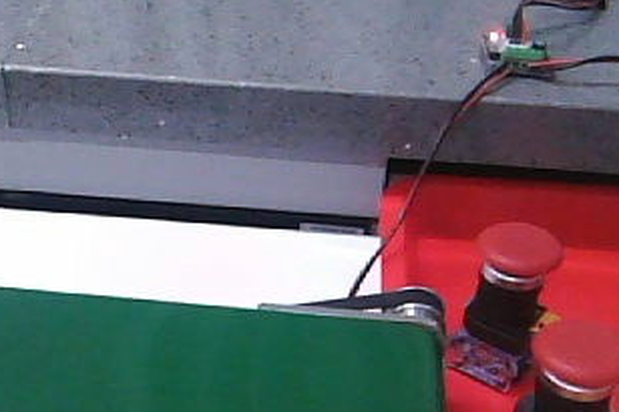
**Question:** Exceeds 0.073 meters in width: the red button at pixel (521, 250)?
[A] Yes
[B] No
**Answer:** B

